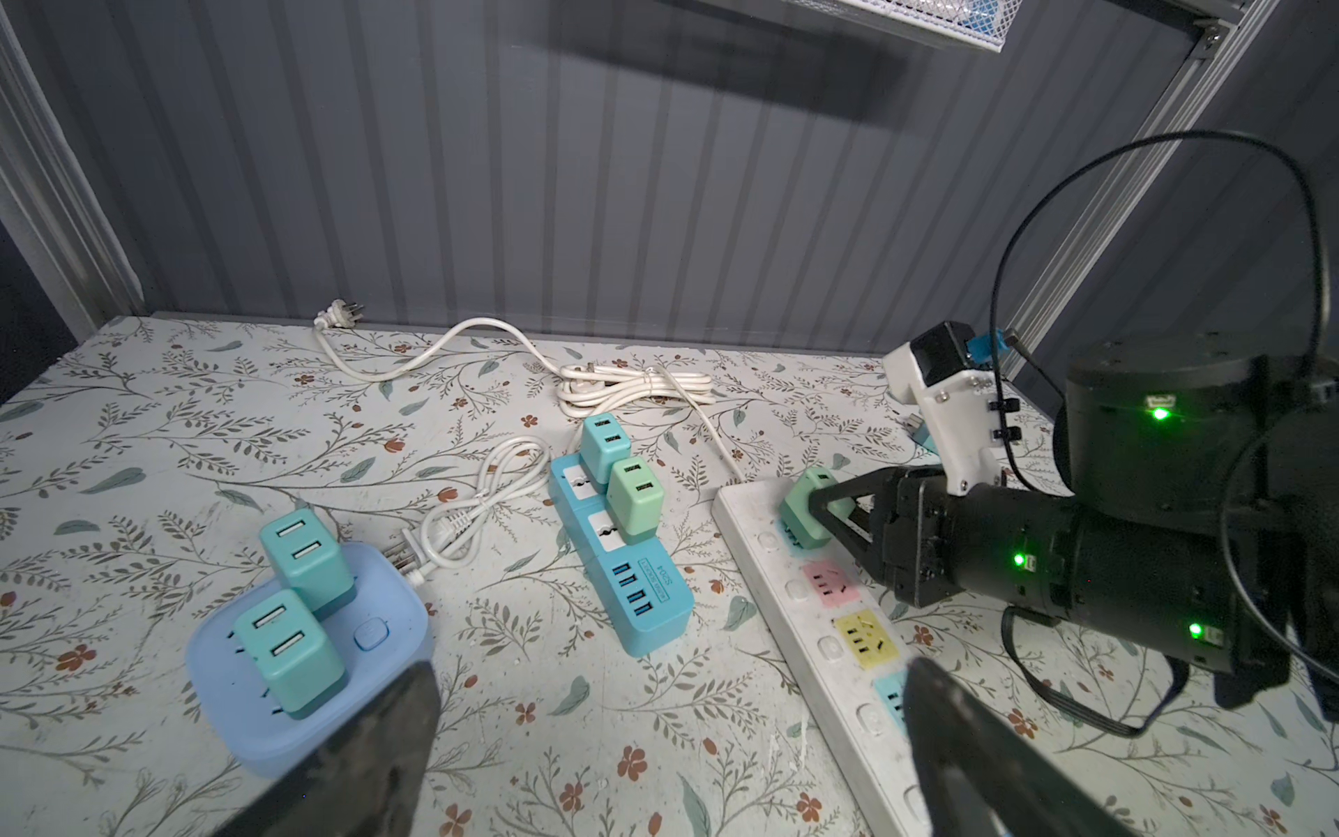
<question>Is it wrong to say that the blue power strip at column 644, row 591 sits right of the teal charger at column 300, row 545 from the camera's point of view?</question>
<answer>no</answer>
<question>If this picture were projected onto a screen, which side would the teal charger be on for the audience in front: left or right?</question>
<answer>left</answer>
